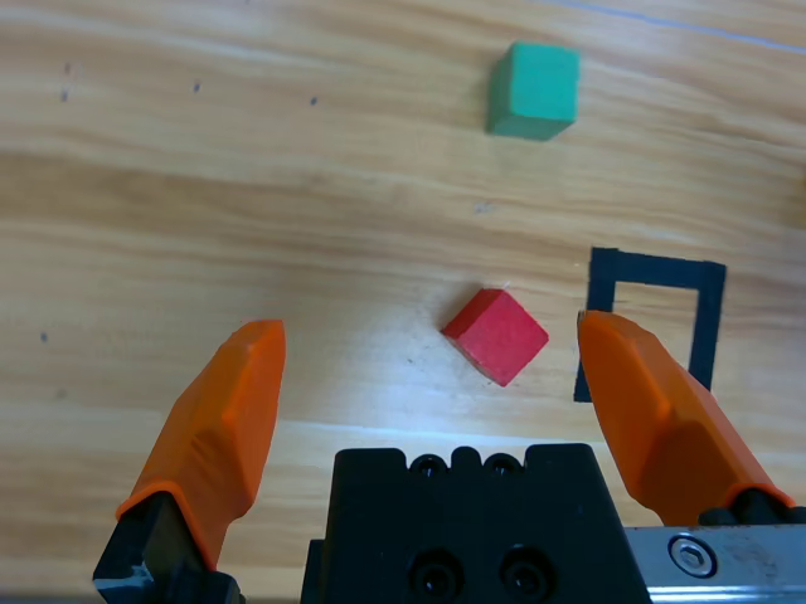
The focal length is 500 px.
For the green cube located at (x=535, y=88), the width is 5.6 cm.
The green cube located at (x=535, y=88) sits 27.3 cm from the camera.
